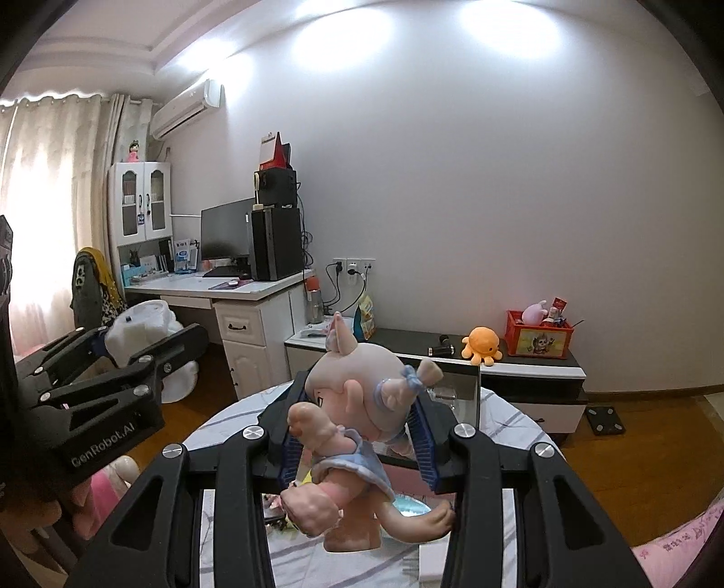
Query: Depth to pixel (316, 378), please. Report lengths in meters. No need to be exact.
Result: 0.10
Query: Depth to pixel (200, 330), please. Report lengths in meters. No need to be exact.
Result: 0.14
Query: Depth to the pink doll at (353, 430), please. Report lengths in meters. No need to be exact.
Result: 0.09
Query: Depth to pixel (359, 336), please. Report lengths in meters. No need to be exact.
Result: 1.42
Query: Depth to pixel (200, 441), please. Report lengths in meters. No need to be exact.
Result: 0.34
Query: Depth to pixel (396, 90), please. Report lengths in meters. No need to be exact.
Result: 1.15
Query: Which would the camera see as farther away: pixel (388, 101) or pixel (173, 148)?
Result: pixel (173, 148)
